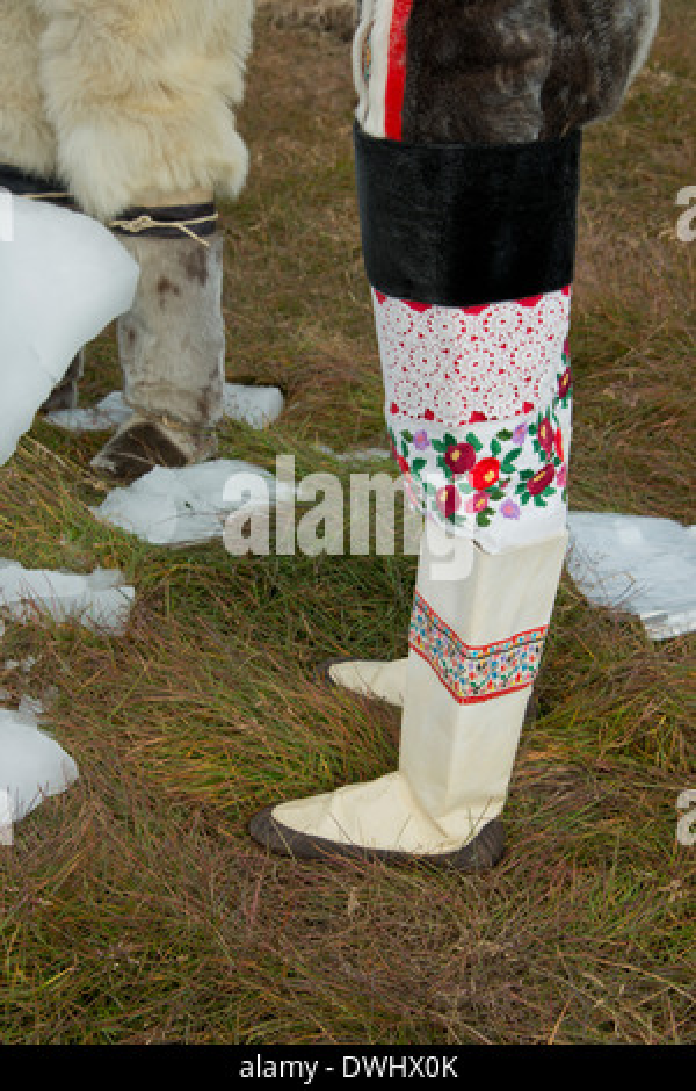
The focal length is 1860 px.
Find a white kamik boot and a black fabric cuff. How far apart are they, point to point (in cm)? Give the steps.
White kamik boot: pixel (444, 720), depth ~ 197.9 cm
Black fabric cuff: pixel (467, 219), depth ~ 174.7 cm
Gap across the image ~ 49.3 cm
Depth gap = 197.9 - 174.7 = 23.2 cm
Distance = sqrt(gap across the image**2 + depth gap**2) = sqrt(49.3**2 + 23.2**2) = 54.5 cm
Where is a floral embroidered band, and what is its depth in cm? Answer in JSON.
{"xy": [481, 409], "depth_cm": 183.4}
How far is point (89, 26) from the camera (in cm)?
244.3
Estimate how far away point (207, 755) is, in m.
2.17
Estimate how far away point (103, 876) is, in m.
2.00
